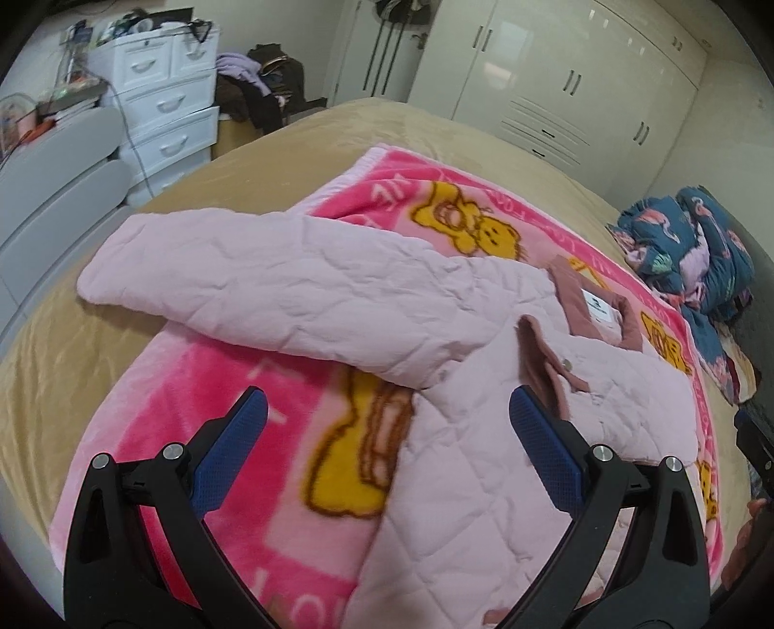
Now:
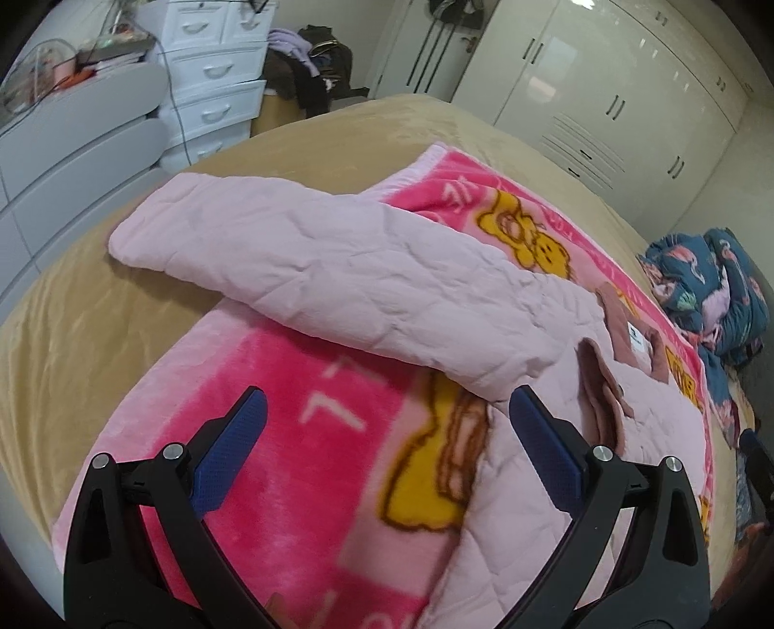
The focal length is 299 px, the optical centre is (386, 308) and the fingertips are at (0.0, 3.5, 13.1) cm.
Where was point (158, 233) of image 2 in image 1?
[113, 273]
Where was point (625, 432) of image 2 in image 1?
[571, 406]
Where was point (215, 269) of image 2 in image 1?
[156, 297]
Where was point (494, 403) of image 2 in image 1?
[420, 390]
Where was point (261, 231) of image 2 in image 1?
[190, 259]
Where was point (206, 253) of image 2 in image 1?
[148, 284]
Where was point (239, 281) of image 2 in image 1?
[173, 305]
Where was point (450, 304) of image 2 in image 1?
[361, 300]
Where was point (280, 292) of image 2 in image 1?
[205, 310]
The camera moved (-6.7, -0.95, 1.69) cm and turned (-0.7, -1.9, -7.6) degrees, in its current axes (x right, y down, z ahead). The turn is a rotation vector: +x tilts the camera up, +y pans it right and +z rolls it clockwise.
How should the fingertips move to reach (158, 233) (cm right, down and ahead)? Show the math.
Same point in image 1: (113, 273)
Lens distortion: too large to triangulate
Depth by eye ≈ 20.7 cm
Right of the camera ≈ -20.8 cm
Down from the camera ≈ -6.7 cm
Offset = (right, down, depth) - fingertips = (-20.8, -6.7, 20.7) - (0.0, 3.5, 13.1) = (-20.8, -10.2, 7.6) cm
Between the fingers? no
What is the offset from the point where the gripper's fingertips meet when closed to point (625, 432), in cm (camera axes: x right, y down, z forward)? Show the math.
Same point in image 1: (571, 406)
Lens distortion: too large to triangulate
Depth by eye ≈ 19.6 cm
Right of the camera ≈ 22.6 cm
Down from the camera ≈ 11.8 cm
Offset = (right, down, depth) - fingertips = (22.6, 11.8, 19.6) - (0.0, 3.5, 13.1) = (22.6, 8.3, 6.5) cm
Between the fingers? no
